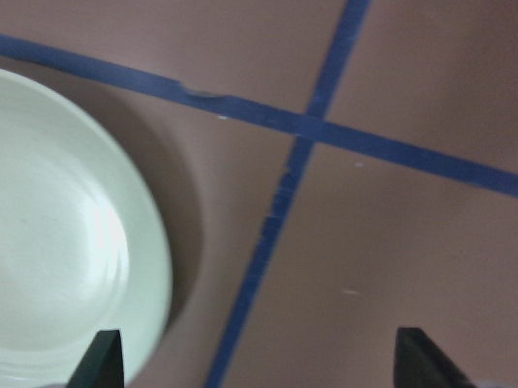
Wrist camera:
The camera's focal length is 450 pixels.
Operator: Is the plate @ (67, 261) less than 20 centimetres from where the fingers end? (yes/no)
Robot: Yes.
